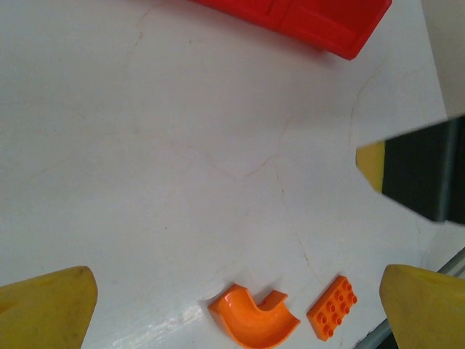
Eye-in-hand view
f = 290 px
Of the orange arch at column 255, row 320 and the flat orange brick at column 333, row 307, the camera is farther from the flat orange brick.
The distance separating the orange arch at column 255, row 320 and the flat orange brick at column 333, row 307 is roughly 4.0 inches.
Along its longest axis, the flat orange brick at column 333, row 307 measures 2.6 inches.
